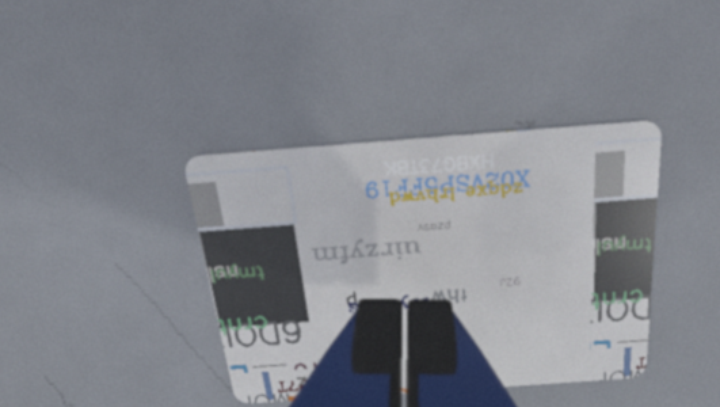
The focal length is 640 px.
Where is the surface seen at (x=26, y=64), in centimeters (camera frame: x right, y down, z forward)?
(-5.7, -2.4, 11.6)

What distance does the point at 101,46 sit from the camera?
114 millimetres

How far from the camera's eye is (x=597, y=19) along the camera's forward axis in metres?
0.106

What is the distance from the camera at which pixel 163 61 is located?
114 millimetres

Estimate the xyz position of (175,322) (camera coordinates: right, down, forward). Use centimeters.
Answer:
(-3.7, 2.4, 13.2)

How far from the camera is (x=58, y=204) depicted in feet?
0.409

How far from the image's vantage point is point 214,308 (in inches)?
5.11

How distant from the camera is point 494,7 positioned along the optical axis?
0.107 metres

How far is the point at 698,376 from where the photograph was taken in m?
0.127

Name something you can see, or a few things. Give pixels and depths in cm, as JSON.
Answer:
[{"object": "card", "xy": [435, 229], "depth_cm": 12.0}]

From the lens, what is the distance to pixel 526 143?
113mm

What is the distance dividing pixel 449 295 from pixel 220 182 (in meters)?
0.048
